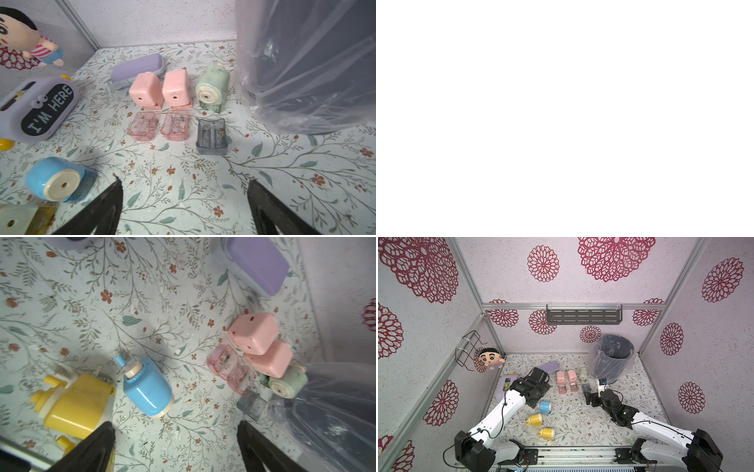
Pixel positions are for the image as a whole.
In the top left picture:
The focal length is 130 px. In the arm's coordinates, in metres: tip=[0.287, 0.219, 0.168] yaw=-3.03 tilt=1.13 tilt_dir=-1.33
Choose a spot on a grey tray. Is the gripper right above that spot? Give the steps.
Grey tray: at (211, 136)
Spot straight below the gripper: (210, 208)
Gap right in the picture ~ 0.015 m
Gap up in the picture ~ 0.123 m
Picture right, in the arm's axes = (cos(yaw), sin(yaw)) = (cos(-3.03), sin(-3.03)) = (-0.994, -0.111)
Picture up, in the arm's axes = (-sin(yaw), cos(yaw)) = (0.111, -0.994)
Move = gap right * picture right + gap up * picture up = 0.015 * (-0.994, -0.111) + 0.123 * (0.111, -0.994) = (-0.001, -0.124) m
Target = tip + move = (0.287, 0.219) + (-0.001, -0.124) = (0.286, 0.095) m
Length of the move = sqrt((-0.001)**2 + (-0.124)**2) = 0.124 m
Lined up (within 0.02 m)? 0.124 >= 0.02, so no
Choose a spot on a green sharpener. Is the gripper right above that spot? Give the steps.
Green sharpener: at (212, 89)
Spot straight below the gripper: (210, 208)
Gap right in the picture ~ 0.030 m
Gap up in the picture ~ 0.168 m
Picture right, in the arm's axes = (cos(yaw), sin(yaw)) = (cos(-3.03), sin(-3.03)) = (-0.994, -0.111)
Picture up, in the arm's axes = (-sin(yaw), cos(yaw)) = (0.111, -0.994)
Move = gap right * picture right + gap up * picture up = 0.030 * (-0.994, -0.111) + 0.168 * (0.111, -0.994) = (-0.011, -0.170) m
Target = tip + move = (0.287, 0.219) + (-0.011, -0.170) = (0.276, 0.049) m
Length of the move = sqrt((-0.011)**2 + (-0.170)**2) = 0.170 m
Lined up (within 0.02 m)? 0.170 >= 0.02, so no
